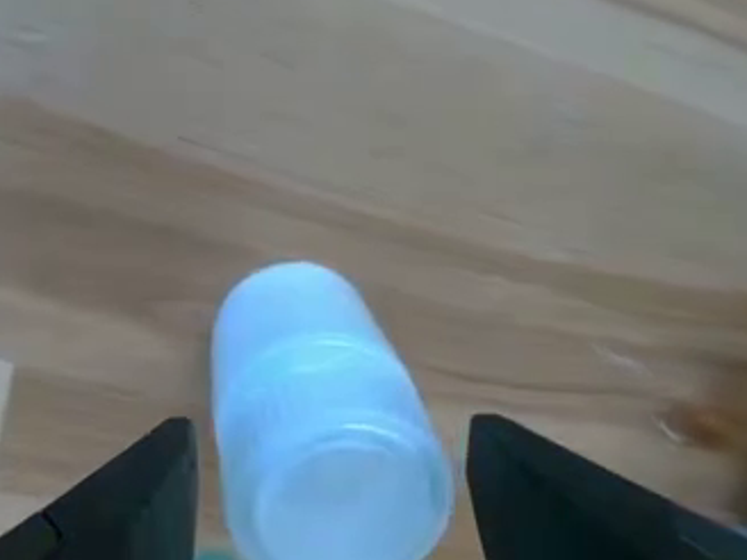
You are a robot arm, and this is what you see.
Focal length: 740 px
Query: Say the depth of the white-capped bottle at <319, 431>. Measure in cm.
Result: 9.8cm.
Query: Need to align with the white-capped bottle at <319, 431>: what's my horizontal and vertical correction? Measure in cm.
Result: Left by 0.5cm and up by 0.7cm.
